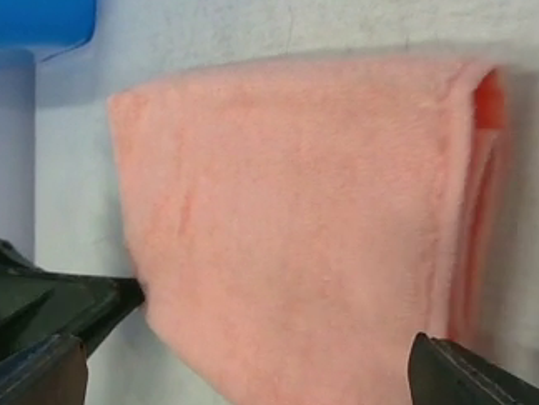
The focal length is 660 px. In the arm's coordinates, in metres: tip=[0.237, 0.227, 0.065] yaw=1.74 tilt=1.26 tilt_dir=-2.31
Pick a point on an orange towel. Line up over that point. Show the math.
Orange towel: pixel (308, 195)
Where the gripper would land: (402, 330)
Gap right in the picture ≈ -0.041 m
Gap up in the picture ≈ 0.037 m
Picture right, in the arm's axes = (cos(yaw), sin(yaw)) = (cos(1.74), sin(1.74)) = (-0.168, 0.986)
Picture up, in the arm's axes = (-sin(yaw), cos(yaw)) = (-0.986, -0.168)
Move = gap right · picture right + gap up · picture up = -0.041 · (-0.168, 0.986) + 0.037 · (-0.986, -0.168) = (-0.030, -0.047) m
New position = tip + move = (0.237, 0.227) + (-0.030, -0.047) = (0.207, 0.180) m
Length of the move = √((-0.030)² + (-0.047)²) = 0.056 m
Lined up already (within 0.02 m)? 0.056 ≥ 0.02, so no
